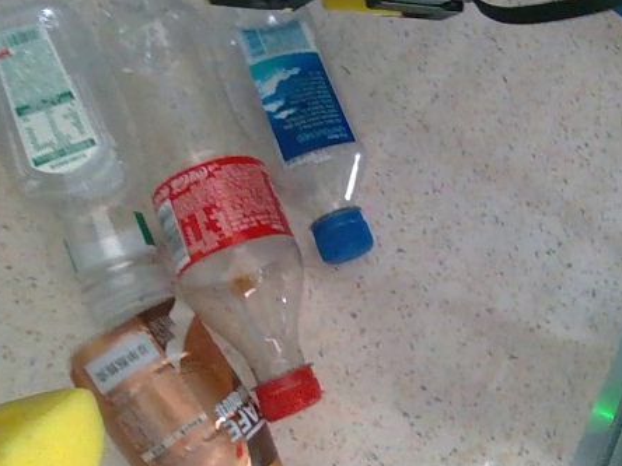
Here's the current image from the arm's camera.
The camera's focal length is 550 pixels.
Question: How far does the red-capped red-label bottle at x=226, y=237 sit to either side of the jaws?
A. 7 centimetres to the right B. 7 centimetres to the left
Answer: B

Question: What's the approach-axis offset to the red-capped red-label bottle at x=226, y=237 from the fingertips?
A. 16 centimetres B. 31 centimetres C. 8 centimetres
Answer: A

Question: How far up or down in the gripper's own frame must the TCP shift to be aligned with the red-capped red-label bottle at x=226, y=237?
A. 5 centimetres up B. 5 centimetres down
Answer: B

